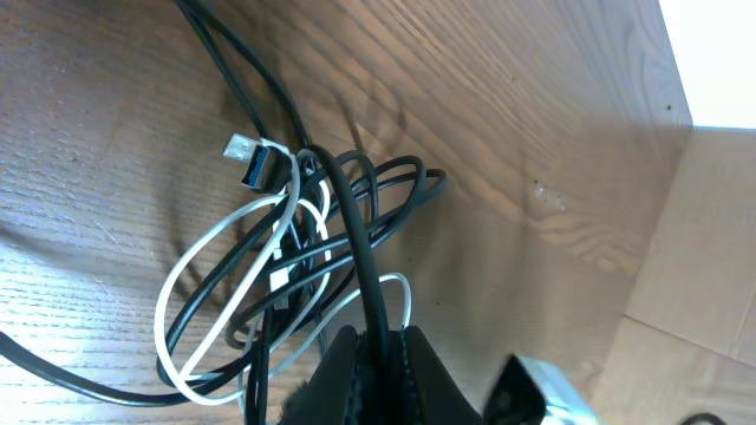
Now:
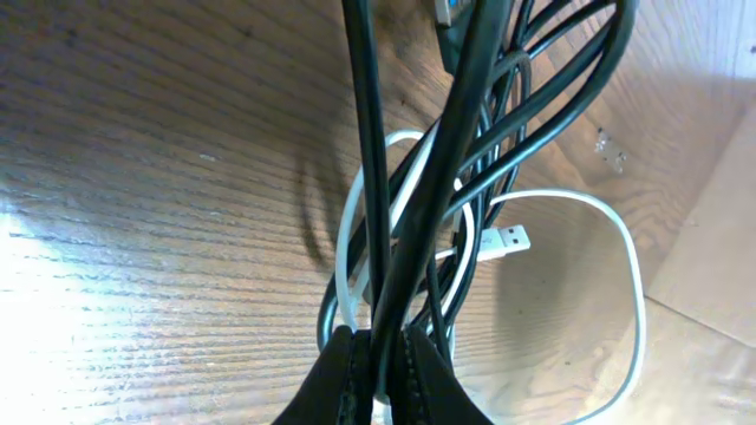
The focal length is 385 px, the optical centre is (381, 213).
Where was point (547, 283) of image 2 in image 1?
[516, 297]
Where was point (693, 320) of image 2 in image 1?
[667, 333]
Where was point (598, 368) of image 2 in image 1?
[590, 385]
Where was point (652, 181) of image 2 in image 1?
[598, 214]
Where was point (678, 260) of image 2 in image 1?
[648, 281]
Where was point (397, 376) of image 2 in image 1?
on the gripper
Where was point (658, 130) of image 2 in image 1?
[591, 176]
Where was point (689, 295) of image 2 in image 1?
[660, 312]
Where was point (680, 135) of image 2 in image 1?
[616, 177]
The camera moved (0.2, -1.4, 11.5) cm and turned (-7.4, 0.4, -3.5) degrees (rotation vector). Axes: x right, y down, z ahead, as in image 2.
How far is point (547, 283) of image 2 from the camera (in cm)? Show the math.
Same point in image 1: (516, 297)
Lens distortion: small
Corrected for the turn = (516, 297) rotated by (7.4, -0.4, 3.5) degrees = (506, 254)
Disparity in x = 506 - 547 = -41 px
Pixels from centre = 506 - 381 = 125 px
Depth = (focal length * move right - pixels from centre * move ahead) / disparity = (385 * 0.2 - 125 * 11.5) / (-41) = (77 - 1437.5) / (-41) = -1360.5 / (-41) = 33.2 cm
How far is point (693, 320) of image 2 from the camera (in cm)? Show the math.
Same point in image 1: (667, 333)
Lens distortion: small
Corrected for the turn = (667, 333) rotated by (7.4, -0.4, 3.5) degrees = (647, 296)
Disparity in x = 647 - 693 = -46 px
Pixels from centre = 647 - 381 = 266 px
Depth = (focal length * move right - pixels from centre * move ahead) / disparity = (385 * 0.2 - 266 * 11.5) / (-46) = (77 - 3059) / (-46) = -2982 / (-46) = 64.8 cm
